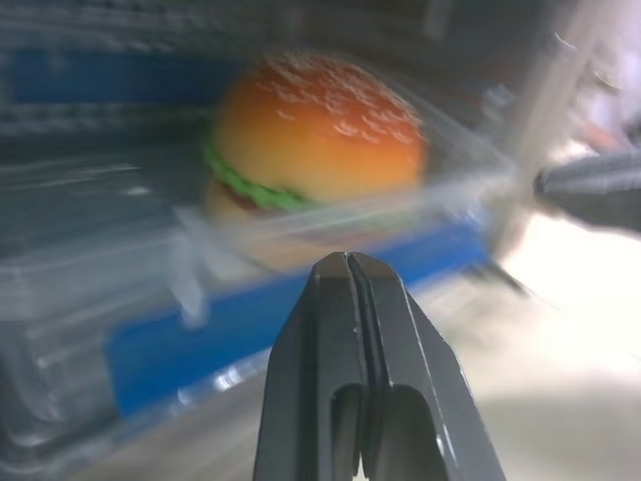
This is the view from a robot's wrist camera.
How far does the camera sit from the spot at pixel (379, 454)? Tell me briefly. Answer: 65 millimetres.
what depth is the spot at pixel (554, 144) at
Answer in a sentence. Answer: That's 201 millimetres.
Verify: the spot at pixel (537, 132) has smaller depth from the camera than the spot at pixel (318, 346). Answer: no
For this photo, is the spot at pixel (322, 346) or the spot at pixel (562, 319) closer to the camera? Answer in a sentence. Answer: The nearer one is the spot at pixel (322, 346).
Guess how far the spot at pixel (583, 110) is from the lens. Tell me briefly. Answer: 189 millimetres from the camera.
